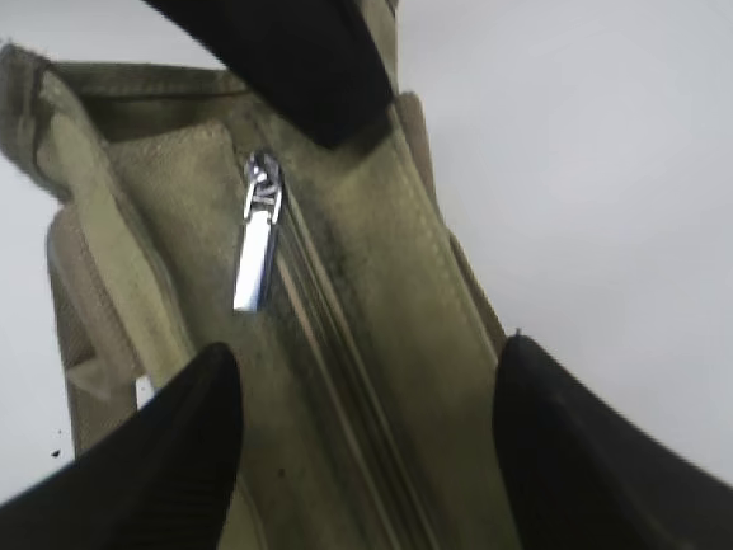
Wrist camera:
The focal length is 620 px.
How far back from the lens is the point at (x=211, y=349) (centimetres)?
approximately 11.4 cm
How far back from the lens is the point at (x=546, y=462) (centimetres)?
approximately 9.4 cm
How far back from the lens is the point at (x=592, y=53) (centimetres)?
approximately 37.8 cm
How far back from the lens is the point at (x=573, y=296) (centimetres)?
approximately 34.0 cm
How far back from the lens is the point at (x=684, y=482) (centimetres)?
approximately 7.3 cm
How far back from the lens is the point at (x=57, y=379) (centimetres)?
approximately 31.3 cm
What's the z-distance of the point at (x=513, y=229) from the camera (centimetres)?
approximately 34.6 cm
